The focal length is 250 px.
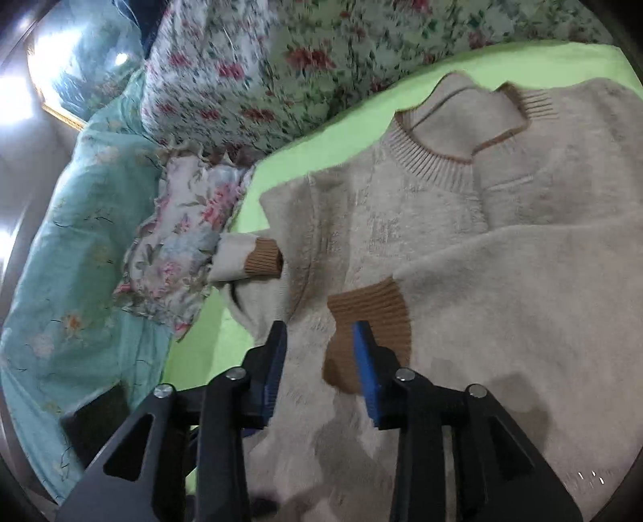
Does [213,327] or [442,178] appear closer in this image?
[442,178]

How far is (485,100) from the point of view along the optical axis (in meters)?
0.14

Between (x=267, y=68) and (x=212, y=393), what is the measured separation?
1.148ft

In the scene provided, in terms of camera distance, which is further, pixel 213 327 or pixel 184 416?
pixel 213 327

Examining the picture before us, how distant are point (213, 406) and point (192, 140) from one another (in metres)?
0.58

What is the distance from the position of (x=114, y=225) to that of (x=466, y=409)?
67.3 centimetres

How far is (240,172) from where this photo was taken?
492 mm

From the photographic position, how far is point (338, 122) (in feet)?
1.01

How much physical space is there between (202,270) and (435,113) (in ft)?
1.67

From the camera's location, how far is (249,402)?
2.66 inches

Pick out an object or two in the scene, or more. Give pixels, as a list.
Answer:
- brown cuff (370, 317)

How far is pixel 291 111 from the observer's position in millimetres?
330

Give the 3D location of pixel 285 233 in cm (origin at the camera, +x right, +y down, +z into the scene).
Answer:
(-3.4, -3.1, 24.4)

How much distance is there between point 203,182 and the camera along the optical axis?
1.555ft

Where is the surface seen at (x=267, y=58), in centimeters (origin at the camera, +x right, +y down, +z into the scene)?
(-6.7, -26.4, 22.8)

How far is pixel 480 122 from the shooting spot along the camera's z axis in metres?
0.14

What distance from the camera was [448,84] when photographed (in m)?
0.16

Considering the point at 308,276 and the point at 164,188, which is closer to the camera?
the point at 308,276
